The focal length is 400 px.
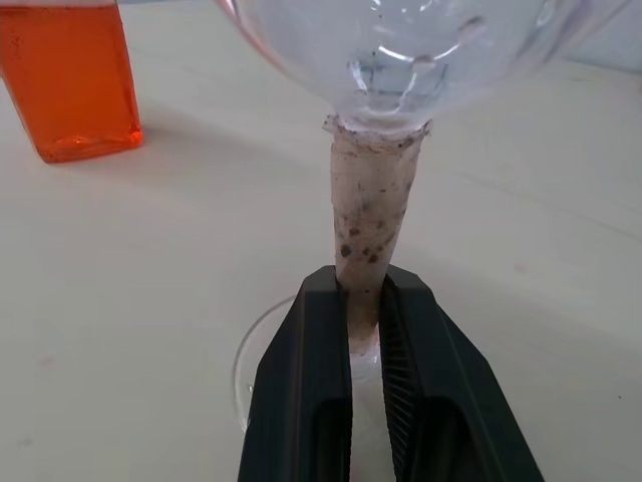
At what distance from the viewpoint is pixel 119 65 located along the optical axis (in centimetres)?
20.2

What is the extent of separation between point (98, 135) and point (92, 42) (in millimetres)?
46

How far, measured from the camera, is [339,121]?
6.3cm

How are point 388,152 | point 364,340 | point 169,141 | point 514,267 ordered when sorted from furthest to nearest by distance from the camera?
point 169,141 → point 514,267 → point 364,340 → point 388,152

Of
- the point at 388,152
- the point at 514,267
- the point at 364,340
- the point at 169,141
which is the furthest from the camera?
the point at 169,141

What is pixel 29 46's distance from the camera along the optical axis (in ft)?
0.582

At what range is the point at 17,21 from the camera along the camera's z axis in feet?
0.558

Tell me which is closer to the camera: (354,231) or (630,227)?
(354,231)

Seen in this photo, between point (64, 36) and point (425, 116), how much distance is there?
0.195 m

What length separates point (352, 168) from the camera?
0.216 feet

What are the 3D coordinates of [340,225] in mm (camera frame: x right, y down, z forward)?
(4, -3, 73)

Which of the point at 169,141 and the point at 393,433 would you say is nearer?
the point at 393,433

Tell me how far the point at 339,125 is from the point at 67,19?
0.184m

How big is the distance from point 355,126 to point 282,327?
0.037 metres

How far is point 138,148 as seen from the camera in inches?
8.52

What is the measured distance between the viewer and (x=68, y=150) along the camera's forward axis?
206 millimetres

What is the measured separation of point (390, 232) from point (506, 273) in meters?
0.103

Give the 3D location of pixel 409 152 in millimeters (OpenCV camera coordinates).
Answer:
(15, -15, 65)

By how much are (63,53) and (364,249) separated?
192mm

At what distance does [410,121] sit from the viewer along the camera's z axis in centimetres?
6.1

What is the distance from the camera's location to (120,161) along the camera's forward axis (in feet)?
0.671

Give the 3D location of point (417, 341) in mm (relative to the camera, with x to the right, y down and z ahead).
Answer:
(17, 17, 67)

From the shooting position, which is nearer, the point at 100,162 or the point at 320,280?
the point at 320,280
